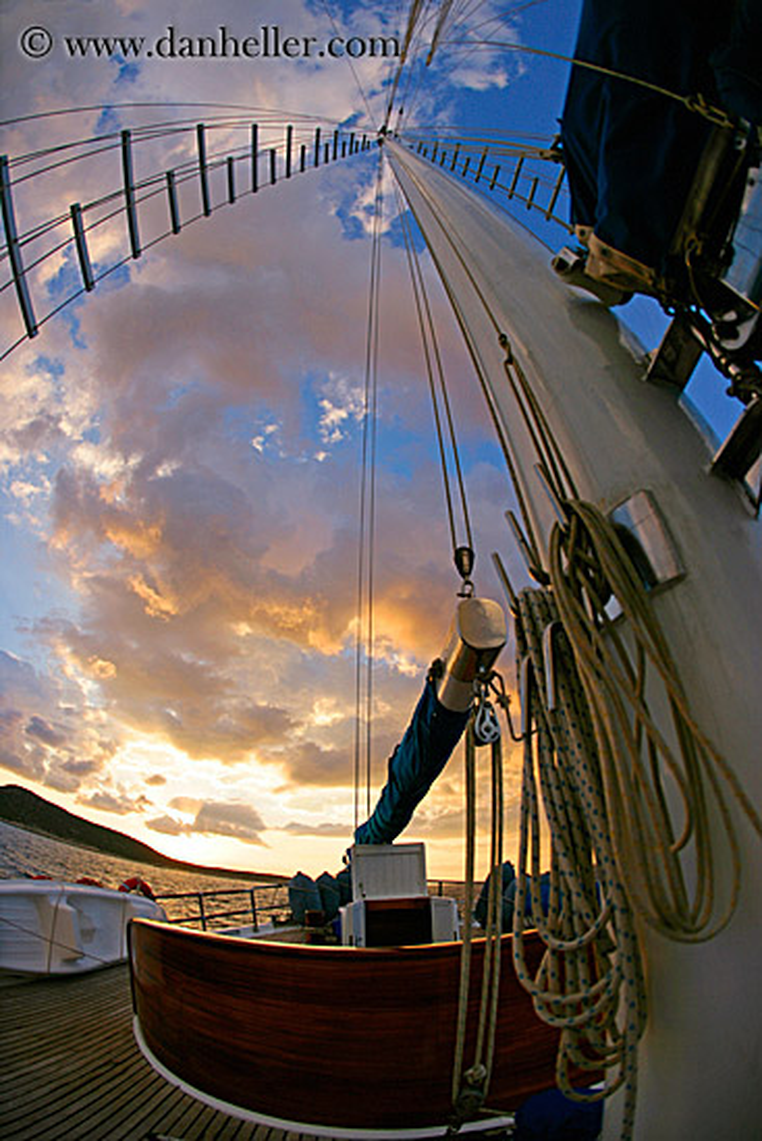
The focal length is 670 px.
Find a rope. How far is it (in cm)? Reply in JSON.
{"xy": [491, 967], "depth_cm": 230.1}
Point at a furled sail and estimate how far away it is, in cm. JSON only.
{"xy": [437, 718], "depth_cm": 337.2}
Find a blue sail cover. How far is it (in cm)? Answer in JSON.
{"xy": [414, 768], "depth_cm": 377.0}
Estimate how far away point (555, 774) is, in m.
1.429
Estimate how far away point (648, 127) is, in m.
1.516
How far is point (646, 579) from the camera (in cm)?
139.5
